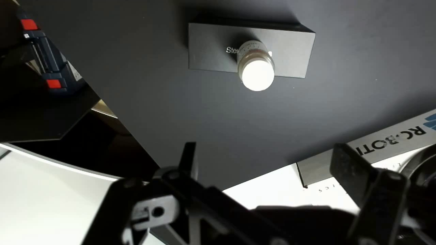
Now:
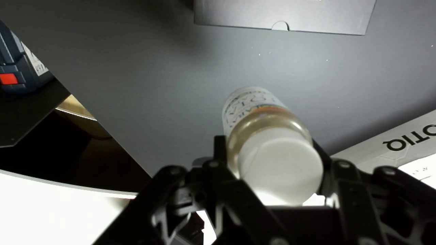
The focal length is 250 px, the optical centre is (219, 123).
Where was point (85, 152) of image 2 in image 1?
[111, 146]
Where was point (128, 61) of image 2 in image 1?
[147, 84]
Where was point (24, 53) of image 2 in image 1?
[66, 62]
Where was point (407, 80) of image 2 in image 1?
[360, 104]
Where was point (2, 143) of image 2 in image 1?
[51, 136]
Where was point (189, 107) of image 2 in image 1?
[191, 118]
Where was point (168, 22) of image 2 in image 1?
[176, 59]
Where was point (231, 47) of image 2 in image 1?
[221, 77]
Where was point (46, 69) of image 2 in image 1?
[81, 76]
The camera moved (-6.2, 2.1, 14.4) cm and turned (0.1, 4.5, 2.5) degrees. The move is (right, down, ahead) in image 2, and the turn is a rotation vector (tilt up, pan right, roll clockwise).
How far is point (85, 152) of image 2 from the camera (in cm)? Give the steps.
In image 1: (111, 146)
Lens distortion: small
Corrected for the turn = (111, 146) rotated by (-0.1, -4.5, -2.5) degrees = (88, 153)
Disparity in x = 88 - 85 = 3 px, too small to triangulate
Estimated depth ≈ 133.6 cm
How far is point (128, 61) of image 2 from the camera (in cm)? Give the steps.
In image 1: (147, 84)
Lens distortion: small
Corrected for the turn = (147, 84) rotated by (-0.1, -4.5, -2.5) degrees = (124, 87)
Disparity in y = 87 - 61 = 26 px
Pixels from centre = 87 - 123 = -36 px
Depth = (focal length * move down - pixels from centre * move ahead) / disparity = (250 * 2.1 - (-36) * 14.4) / 26 = (525 - (-518.4)) / 26 = 1043.4 / 26 = 40.1 cm
